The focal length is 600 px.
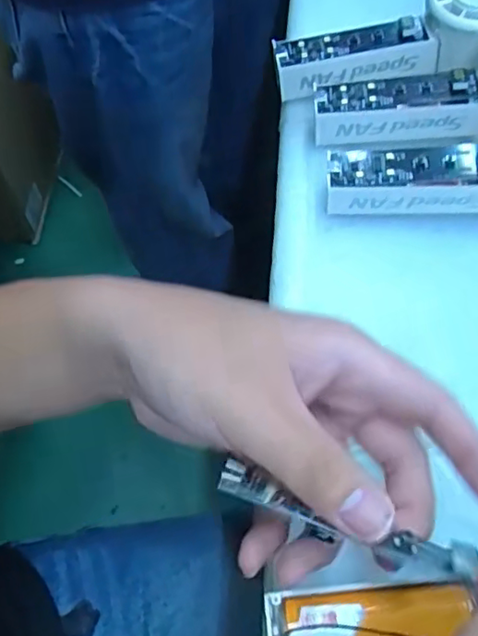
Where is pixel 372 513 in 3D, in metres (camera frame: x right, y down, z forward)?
(0.040, 0.059, 0.181)

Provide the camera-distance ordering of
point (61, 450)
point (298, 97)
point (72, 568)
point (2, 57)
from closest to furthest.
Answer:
point (298, 97) < point (72, 568) < point (2, 57) < point (61, 450)

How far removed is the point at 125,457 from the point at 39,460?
16.2 centimetres

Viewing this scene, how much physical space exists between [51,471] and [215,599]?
0.726 metres

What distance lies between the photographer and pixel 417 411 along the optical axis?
0.689 feet

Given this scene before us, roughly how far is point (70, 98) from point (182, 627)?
41.2 centimetres

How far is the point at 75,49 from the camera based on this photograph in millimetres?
436

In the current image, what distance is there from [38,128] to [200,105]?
0.640 metres

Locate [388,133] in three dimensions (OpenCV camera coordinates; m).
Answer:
(0.090, -0.111, 0.351)

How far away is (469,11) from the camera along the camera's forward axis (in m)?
0.336

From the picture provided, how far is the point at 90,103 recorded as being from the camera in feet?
1.640

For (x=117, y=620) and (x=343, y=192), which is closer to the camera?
(x=343, y=192)

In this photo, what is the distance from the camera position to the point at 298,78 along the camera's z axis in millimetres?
367

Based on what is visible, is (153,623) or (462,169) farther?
(153,623)

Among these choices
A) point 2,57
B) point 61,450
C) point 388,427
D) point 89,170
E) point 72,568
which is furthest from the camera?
point 61,450

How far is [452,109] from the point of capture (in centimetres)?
33.4

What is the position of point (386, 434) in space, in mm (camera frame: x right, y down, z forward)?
(55, 43, 224)

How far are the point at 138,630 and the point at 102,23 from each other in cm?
41.4

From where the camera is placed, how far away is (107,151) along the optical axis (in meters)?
0.561

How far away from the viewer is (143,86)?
48.8 centimetres

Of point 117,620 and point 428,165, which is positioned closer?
point 428,165

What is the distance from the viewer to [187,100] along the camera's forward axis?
533mm

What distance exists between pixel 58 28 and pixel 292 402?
348 millimetres
